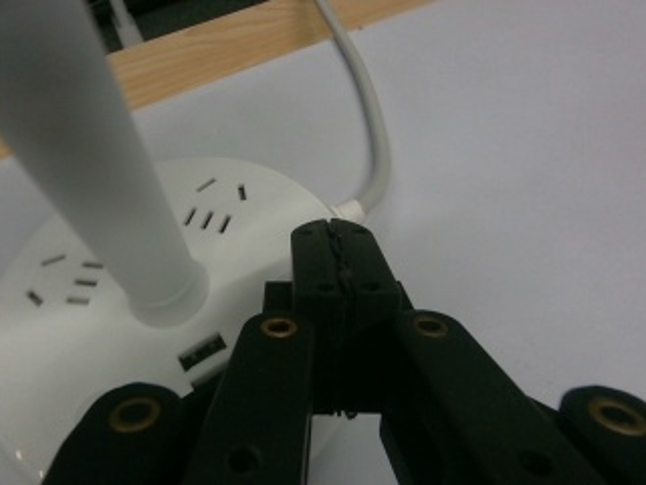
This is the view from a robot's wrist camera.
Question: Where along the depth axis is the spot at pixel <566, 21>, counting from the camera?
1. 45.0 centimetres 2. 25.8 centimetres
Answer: 2

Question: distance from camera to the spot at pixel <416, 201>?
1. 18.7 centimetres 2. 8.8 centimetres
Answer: 1

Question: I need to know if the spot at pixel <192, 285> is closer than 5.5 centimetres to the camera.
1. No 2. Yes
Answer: 1

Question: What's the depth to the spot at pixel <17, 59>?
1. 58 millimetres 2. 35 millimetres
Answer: 1

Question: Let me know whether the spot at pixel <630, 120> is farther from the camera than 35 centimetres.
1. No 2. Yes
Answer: 1

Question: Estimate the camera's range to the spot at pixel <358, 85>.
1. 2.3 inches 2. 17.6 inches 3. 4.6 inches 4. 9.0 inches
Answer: 4

